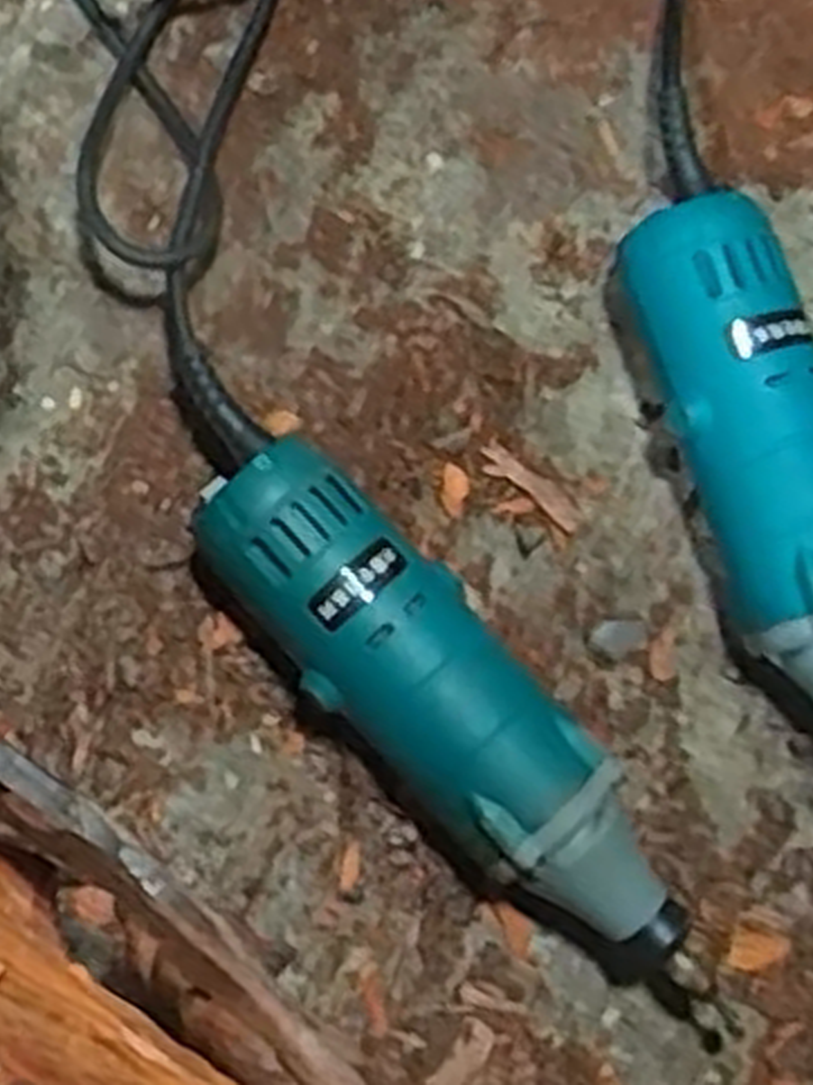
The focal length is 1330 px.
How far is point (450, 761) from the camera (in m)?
0.397
